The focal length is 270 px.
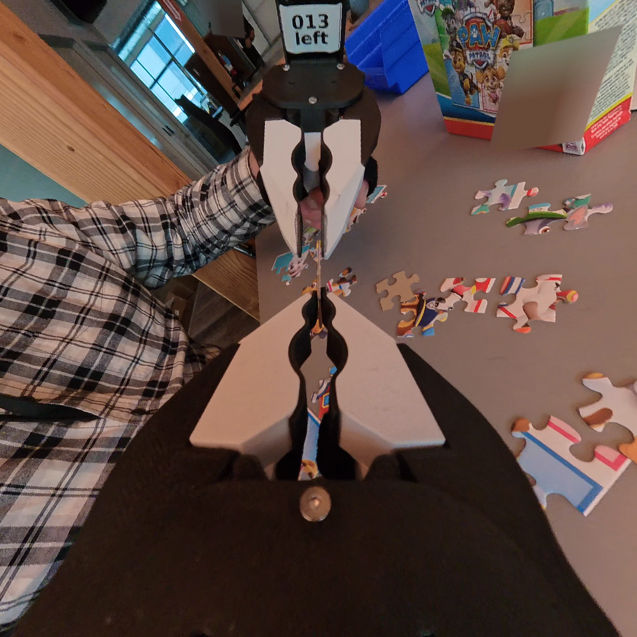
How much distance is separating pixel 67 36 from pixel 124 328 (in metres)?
5.56

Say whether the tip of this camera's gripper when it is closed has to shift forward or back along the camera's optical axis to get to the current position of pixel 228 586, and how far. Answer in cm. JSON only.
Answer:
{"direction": "back", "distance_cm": 11.2}

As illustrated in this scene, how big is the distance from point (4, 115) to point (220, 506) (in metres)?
0.88

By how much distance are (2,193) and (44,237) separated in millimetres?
3202

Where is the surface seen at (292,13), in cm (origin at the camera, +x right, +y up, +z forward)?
(-1.6, 19.1, 16.8)

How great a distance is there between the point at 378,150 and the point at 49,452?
575mm

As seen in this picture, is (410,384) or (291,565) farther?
(410,384)

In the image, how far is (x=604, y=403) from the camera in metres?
0.15

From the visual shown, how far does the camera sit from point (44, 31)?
3.04 m

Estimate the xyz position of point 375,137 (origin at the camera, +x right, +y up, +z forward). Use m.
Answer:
(0.037, 0.119, 0.176)

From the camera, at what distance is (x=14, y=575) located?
203 millimetres

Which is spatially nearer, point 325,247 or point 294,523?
point 294,523

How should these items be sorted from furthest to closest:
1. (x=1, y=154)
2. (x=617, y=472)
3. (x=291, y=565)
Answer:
(x=1, y=154) > (x=617, y=472) > (x=291, y=565)

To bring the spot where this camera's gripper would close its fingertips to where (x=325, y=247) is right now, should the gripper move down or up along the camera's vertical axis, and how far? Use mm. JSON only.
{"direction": "up", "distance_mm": 27}

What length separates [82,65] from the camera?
341.9 centimetres

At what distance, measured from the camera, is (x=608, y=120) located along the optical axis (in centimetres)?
21.5

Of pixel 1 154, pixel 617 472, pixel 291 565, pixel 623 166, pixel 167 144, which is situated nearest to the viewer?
pixel 291 565

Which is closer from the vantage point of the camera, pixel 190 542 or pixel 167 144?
pixel 190 542

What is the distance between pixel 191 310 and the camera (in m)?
2.82

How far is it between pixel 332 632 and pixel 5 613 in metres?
0.34

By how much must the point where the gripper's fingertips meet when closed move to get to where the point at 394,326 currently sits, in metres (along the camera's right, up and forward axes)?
(0.072, -0.022, 0.101)

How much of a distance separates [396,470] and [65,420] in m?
0.34

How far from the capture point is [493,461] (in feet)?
0.20

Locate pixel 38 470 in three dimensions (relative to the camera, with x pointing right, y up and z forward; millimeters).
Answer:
(-241, -131, 230)

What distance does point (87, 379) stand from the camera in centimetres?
29.1

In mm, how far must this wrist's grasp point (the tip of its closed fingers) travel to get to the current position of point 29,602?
335

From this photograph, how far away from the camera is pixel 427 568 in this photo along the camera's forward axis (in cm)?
4.2
